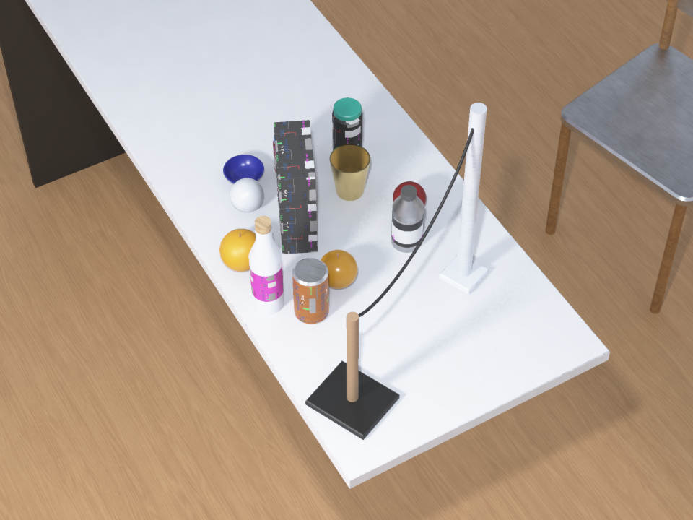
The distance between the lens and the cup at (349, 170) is 3.01 meters.
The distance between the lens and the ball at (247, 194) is 2.93 meters.
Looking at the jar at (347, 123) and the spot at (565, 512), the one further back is the spot at (565, 512).
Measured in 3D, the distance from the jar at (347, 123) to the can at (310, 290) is 0.41 meters.
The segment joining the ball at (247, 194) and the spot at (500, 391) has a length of 0.64 meters.
